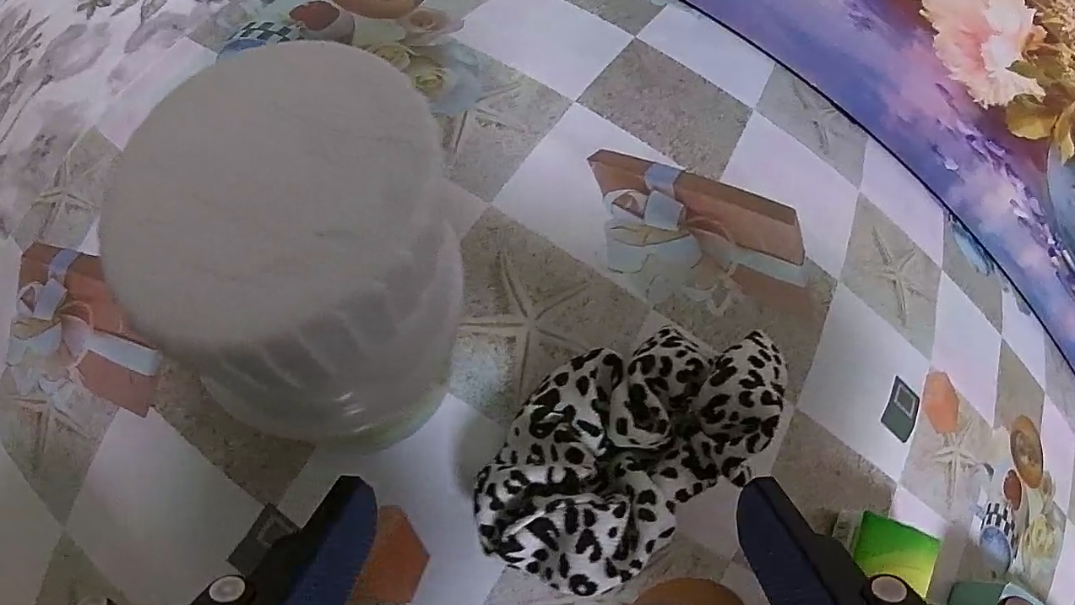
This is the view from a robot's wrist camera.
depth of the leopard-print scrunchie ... 0.134 metres
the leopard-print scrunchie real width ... 0.050 metres
